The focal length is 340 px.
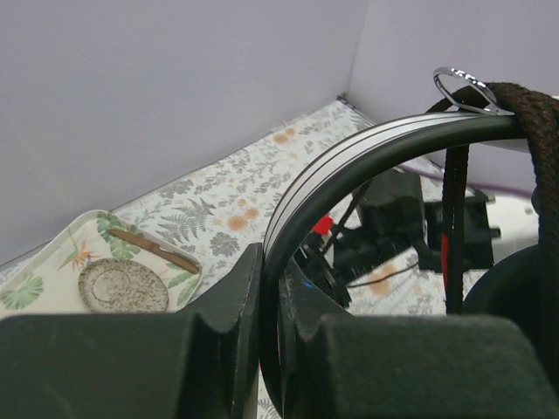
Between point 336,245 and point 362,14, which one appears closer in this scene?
point 336,245

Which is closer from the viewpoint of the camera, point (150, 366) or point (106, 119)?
point (150, 366)

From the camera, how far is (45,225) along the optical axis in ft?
2.242

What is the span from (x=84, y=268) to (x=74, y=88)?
31.8 centimetres

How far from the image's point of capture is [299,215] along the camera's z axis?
0.349ft

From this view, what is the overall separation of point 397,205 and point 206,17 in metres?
0.498

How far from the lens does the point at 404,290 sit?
66.4cm

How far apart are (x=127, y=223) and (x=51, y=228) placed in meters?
0.153

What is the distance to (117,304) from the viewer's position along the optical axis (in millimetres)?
604

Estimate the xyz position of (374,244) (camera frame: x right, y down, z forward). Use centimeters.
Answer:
(12.0, 3.8, 40.4)

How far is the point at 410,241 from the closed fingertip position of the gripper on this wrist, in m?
0.294

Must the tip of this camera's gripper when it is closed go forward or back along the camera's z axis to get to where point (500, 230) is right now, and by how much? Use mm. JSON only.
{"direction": "forward", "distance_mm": 196}

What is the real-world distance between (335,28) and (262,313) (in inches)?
35.25

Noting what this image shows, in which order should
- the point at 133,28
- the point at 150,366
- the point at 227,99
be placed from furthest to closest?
the point at 227,99
the point at 133,28
the point at 150,366

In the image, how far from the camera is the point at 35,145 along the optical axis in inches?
22.44

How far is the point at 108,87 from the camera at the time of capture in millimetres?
587

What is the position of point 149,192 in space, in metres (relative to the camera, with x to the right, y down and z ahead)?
(-0.283, -0.047, 0.789)

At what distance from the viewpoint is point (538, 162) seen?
0.098 m

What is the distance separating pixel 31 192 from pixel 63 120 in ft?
0.505

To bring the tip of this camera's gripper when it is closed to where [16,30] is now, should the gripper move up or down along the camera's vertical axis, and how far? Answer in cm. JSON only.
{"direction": "up", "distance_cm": 26.5}

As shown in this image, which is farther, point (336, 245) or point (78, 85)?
point (78, 85)

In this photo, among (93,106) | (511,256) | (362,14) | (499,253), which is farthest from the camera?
(362,14)

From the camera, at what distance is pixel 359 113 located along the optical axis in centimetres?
98.7

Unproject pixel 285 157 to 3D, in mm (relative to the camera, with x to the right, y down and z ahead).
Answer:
(32, -140, 870)

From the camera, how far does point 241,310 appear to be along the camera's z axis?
82 mm

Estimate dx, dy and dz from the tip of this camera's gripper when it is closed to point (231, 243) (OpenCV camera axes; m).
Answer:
(-0.085, 0.045, 0.560)

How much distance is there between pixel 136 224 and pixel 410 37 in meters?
0.768
